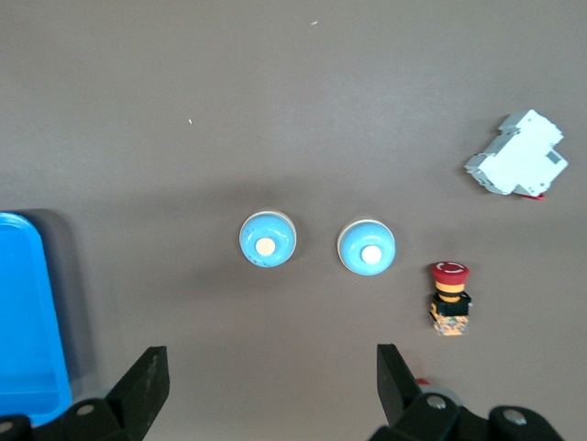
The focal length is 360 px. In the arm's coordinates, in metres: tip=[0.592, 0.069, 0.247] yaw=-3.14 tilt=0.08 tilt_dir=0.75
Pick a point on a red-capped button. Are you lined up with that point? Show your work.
Red-capped button: at (449, 273)
Going straight down, the gripper lands at: (296, 241)
Gap right in the picture ≈ 0.165 m
Gap up in the picture ≈ -0.034 m
Picture right, in the arm's axes = (cos(yaw), sin(yaw)) = (cos(-3.14), sin(-3.14)) = (-1.000, -0.002)
Picture up, in the arm's axes = (-sin(yaw), cos(yaw)) = (0.002, -1.000)
Move = gap right × picture right + gap up × picture up = 0.165 × (-1.000, -0.002) + (-0.034) × (0.002, -1.000) = (-0.165, 0.034) m
Target = tip + move = (0.592, 0.069) + (-0.165, 0.034) = (0.427, 0.103) m
Distance to move = √((-0.165)² + 0.034²) = 0.168 m
Lined up (within 0.02 m)? 0.168 ≥ 0.02, so no
